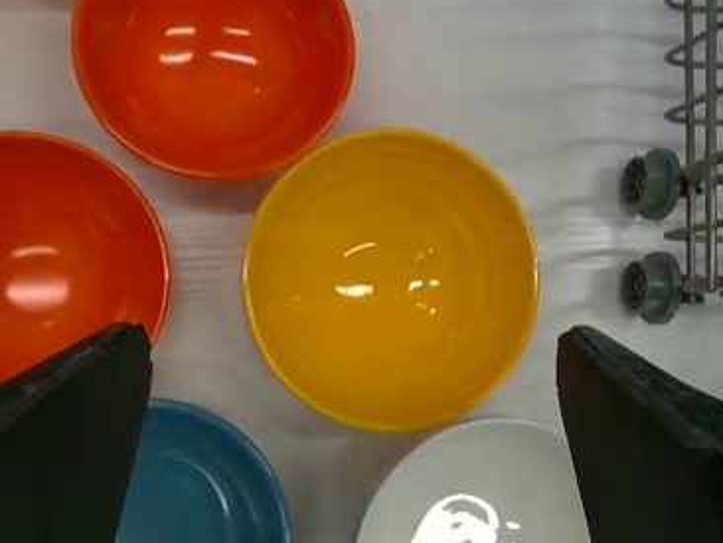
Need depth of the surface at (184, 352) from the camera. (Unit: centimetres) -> 34.7 centimetres
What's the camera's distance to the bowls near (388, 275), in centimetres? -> 34.1 centimetres
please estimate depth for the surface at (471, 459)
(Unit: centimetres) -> 35.5 centimetres
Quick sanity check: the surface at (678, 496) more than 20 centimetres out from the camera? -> no
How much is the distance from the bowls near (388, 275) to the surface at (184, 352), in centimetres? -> 9.7 centimetres
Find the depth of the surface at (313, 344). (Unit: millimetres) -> 326 millimetres
